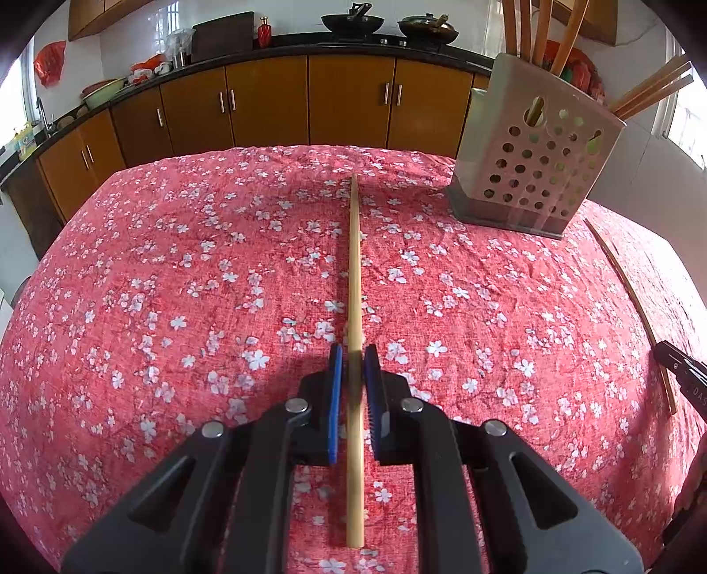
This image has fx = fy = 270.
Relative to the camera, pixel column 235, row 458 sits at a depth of 2.4 in.
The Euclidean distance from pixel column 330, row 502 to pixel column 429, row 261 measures 6.1 in.
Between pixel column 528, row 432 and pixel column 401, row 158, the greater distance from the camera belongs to pixel column 401, row 158.
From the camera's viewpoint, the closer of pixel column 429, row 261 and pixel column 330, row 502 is pixel column 330, row 502.
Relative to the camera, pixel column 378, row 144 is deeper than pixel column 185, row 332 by 43.1 in.
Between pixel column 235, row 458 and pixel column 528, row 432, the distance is 5.4 in.
